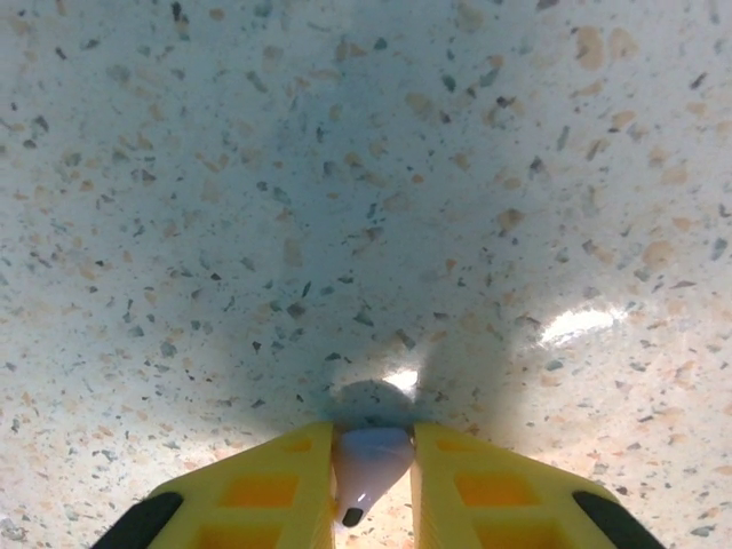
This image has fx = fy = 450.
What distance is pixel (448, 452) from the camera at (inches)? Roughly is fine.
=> 3 inches.
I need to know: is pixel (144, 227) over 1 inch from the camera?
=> Yes.
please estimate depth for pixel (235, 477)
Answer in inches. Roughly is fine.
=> 3 inches.
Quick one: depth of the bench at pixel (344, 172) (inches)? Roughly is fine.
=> 3 inches.
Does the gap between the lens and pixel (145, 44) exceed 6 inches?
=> No.
